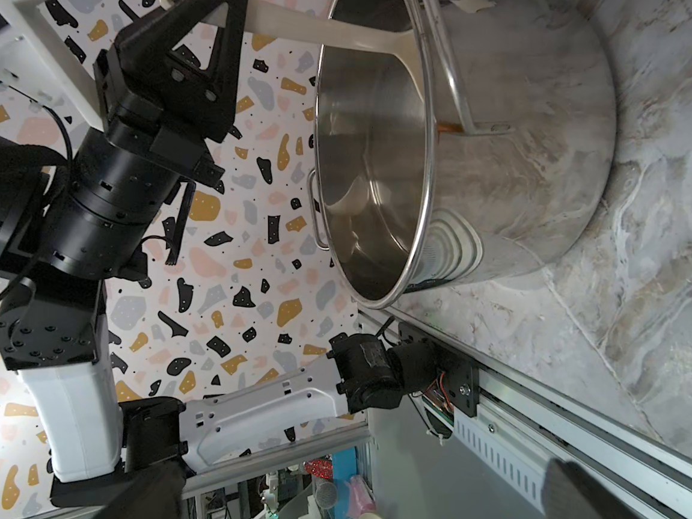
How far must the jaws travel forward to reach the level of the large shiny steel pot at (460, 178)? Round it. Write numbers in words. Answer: Eighteen centimetres.
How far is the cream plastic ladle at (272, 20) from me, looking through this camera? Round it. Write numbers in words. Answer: Twenty-five centimetres.
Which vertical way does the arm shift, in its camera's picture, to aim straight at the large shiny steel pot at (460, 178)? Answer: Up.
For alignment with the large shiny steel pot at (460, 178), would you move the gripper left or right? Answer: Right.
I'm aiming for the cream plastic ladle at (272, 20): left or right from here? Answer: Left.
